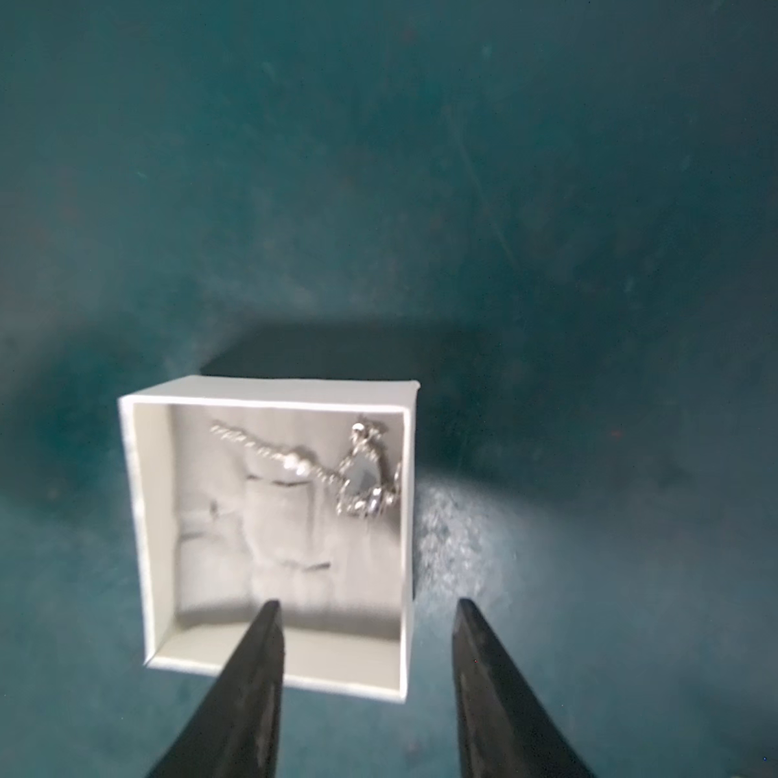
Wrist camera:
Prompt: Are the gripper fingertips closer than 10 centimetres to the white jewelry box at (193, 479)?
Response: Yes.

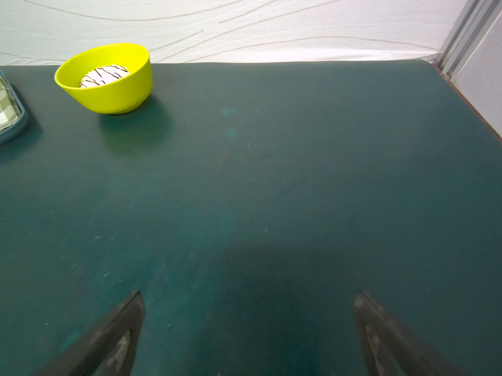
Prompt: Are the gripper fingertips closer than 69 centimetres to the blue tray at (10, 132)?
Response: Yes.

